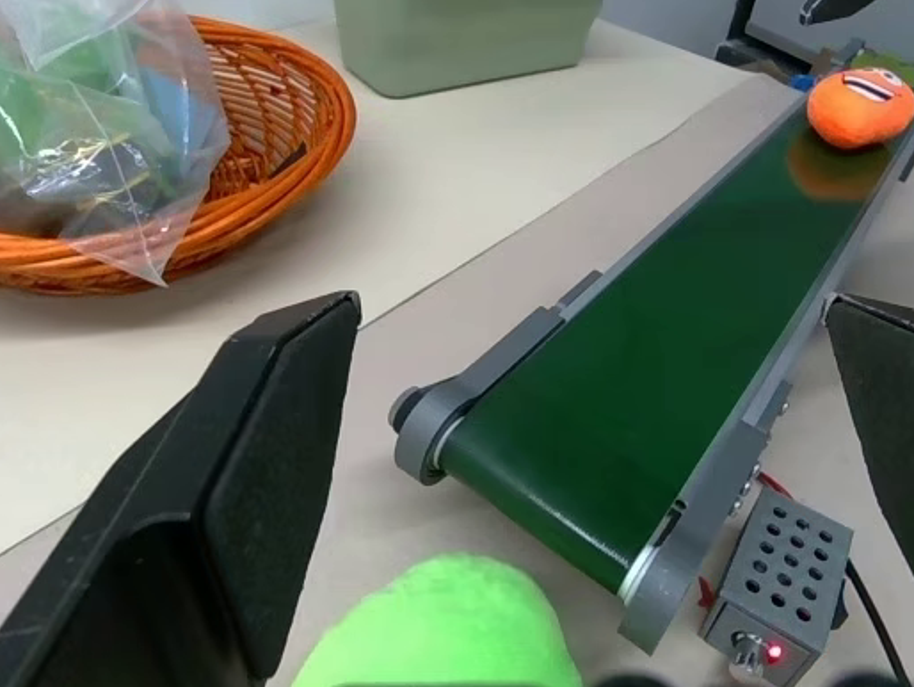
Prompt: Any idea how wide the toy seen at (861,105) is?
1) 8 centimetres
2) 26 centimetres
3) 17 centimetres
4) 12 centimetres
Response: 1)

